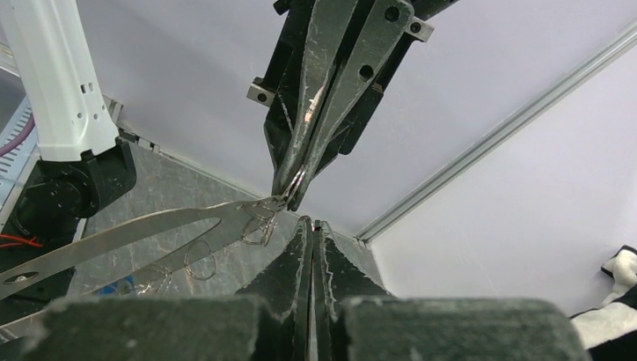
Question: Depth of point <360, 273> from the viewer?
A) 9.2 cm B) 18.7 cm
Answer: A) 9.2 cm

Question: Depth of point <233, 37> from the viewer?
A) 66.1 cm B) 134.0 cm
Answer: A) 66.1 cm

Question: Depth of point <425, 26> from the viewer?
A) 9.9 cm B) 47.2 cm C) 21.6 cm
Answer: C) 21.6 cm

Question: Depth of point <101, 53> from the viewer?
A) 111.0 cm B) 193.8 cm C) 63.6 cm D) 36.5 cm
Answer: C) 63.6 cm

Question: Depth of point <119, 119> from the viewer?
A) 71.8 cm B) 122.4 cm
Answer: A) 71.8 cm

